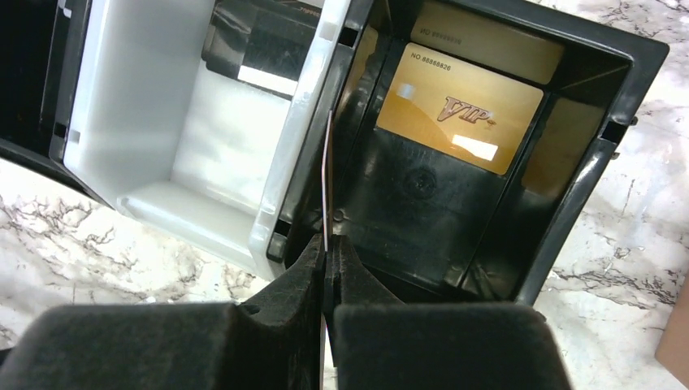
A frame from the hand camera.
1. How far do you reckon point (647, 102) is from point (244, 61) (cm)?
My estimate is 24.3 cm.
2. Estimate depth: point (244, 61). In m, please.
0.229 m.
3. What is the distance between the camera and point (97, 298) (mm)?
It's about 295 mm away.
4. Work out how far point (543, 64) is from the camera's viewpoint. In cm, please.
The camera is 16.6 cm from point (543, 64).
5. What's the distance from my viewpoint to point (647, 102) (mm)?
About 197 mm from the camera.
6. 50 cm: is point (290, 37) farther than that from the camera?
nope
